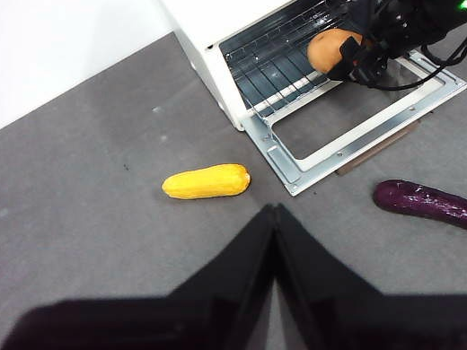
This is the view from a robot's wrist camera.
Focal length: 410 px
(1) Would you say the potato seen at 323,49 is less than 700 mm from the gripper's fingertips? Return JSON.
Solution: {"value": true}
